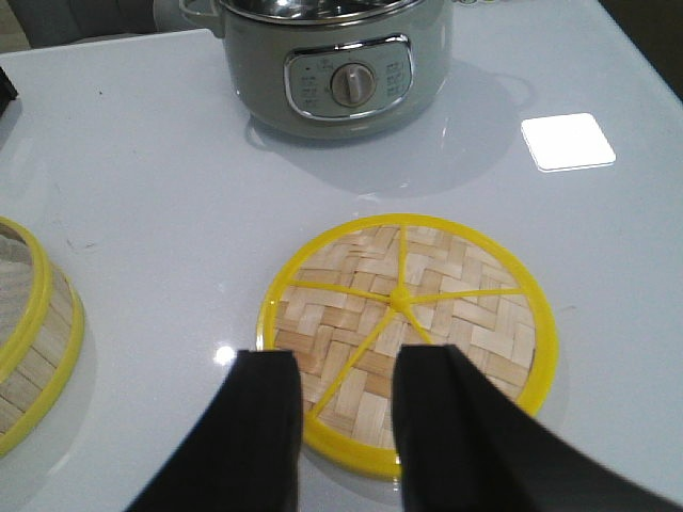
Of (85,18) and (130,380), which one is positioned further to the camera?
(85,18)

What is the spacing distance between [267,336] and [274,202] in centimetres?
16.1

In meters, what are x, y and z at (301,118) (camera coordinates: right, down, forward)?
(-0.036, -0.123, 0.517)

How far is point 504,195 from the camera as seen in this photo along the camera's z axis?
49.5 centimetres

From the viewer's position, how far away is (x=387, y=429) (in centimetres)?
34.1

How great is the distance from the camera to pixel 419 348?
0.359ft

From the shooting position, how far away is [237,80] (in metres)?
0.544

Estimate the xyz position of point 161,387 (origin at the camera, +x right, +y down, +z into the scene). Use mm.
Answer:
(-133, 109, 399)

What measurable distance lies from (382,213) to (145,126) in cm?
30.9

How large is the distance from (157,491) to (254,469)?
0.012 meters

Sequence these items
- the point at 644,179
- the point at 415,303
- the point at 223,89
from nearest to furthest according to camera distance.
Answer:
the point at 415,303
the point at 644,179
the point at 223,89

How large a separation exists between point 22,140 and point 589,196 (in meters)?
0.615

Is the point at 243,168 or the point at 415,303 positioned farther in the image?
the point at 243,168

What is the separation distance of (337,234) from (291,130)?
144mm

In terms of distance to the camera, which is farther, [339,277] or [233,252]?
[233,252]

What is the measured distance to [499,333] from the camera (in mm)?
374

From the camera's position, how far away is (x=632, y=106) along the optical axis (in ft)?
1.838

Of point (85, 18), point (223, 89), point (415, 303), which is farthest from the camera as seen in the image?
point (85, 18)

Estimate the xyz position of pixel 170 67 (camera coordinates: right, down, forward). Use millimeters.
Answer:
(-218, -229, 689)

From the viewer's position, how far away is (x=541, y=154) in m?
0.527

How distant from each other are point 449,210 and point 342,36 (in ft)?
0.597

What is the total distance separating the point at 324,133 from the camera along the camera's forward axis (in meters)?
0.528

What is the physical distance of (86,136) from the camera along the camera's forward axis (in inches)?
23.98
